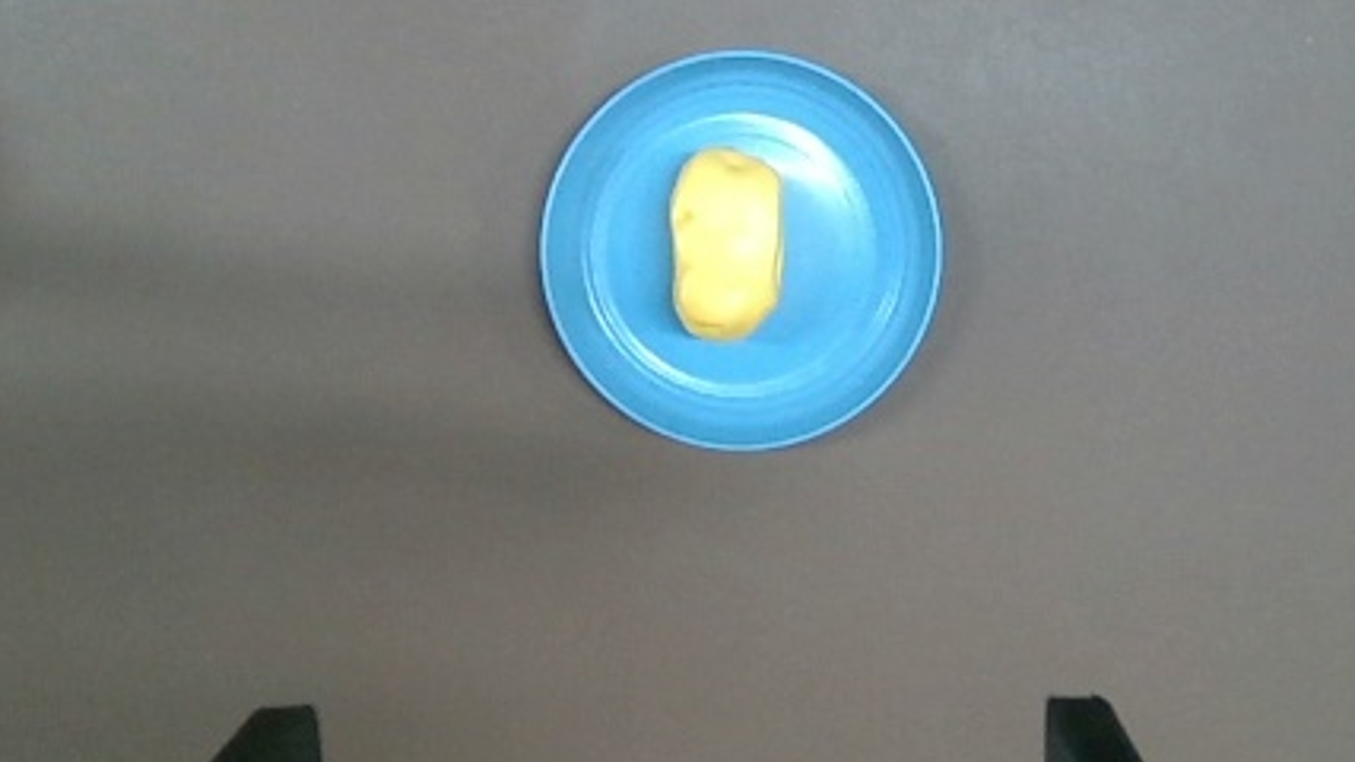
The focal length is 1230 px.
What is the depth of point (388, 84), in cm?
61.8
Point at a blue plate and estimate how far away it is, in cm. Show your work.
Position in the image: (871, 338)
Edge pixels: (541, 250), (944, 250)
Size in the image = 944 - 541 = 403 px
True size ≈ 19.9 cm
Depth = focal length × true size / size in the image = 1230 × 19.9 / 403 = 60.7 cm
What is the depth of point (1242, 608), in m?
0.646
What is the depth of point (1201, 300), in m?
0.629
